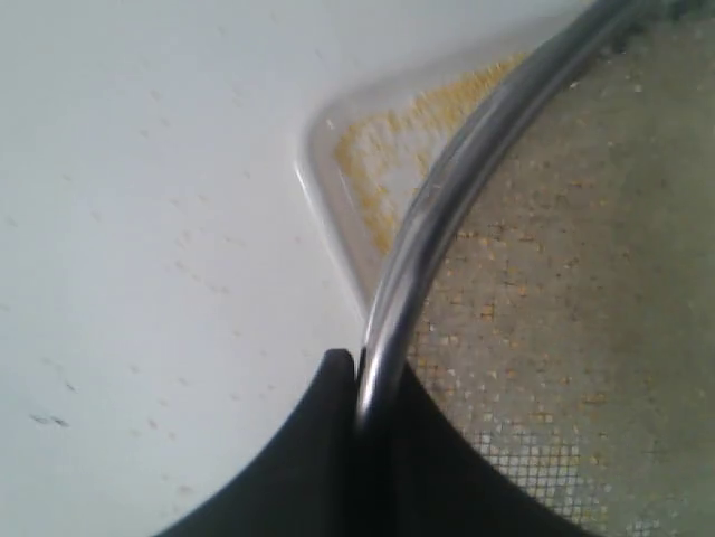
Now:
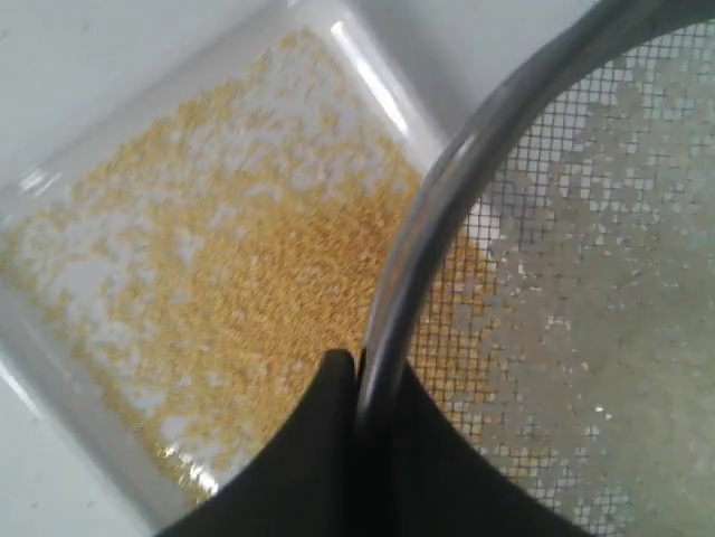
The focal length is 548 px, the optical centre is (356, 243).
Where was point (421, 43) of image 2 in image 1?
out of view
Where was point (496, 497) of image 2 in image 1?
on the gripper
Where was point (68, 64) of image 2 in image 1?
out of view
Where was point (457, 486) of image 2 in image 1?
on the gripper
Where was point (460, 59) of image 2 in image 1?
out of view
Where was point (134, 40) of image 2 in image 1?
out of view
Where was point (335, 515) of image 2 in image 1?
on the gripper
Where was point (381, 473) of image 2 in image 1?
on the gripper
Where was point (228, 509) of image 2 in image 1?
on the gripper
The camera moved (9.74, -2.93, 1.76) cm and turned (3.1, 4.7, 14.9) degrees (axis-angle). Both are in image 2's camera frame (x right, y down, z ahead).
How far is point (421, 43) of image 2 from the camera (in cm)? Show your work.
In image 1: out of view, so can't triangulate
Estimated depth ≈ 25.3 cm
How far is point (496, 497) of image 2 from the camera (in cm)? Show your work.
In image 1: it moves with the camera, so can't triangulate
Estimated depth ≈ 6.7 cm
